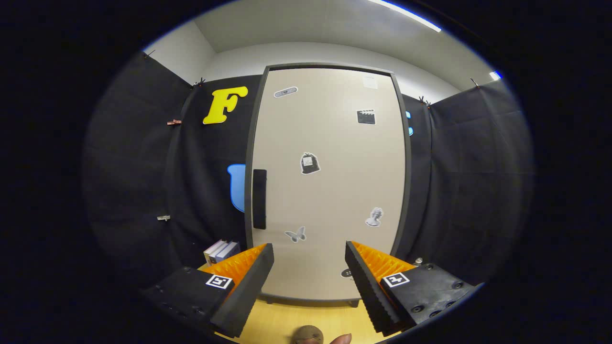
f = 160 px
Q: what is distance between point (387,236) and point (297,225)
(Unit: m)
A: 0.222 m.
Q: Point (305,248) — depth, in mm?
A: 343 mm.
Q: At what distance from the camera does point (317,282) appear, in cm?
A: 34.5 cm.
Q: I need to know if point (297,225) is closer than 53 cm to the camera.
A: Yep.
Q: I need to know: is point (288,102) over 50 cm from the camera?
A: Nope.
